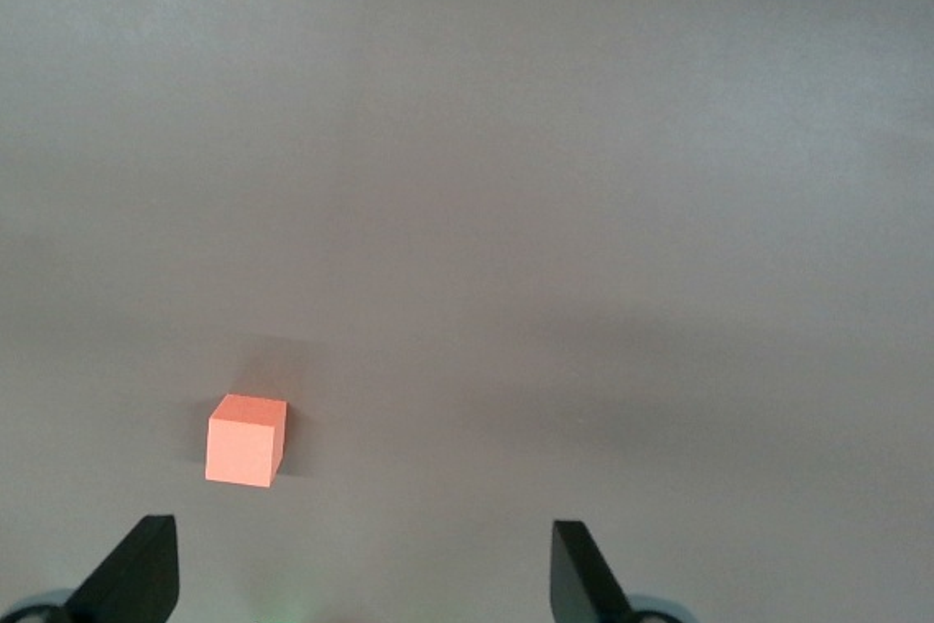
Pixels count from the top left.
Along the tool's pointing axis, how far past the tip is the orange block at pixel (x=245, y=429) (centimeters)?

about 40.3 centimeters

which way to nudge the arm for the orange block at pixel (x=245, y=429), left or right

left

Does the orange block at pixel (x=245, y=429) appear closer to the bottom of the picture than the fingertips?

no

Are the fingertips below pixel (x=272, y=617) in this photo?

no

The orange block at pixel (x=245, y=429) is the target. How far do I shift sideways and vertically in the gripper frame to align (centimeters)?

13.5 centimeters left; 10.5 centimeters down

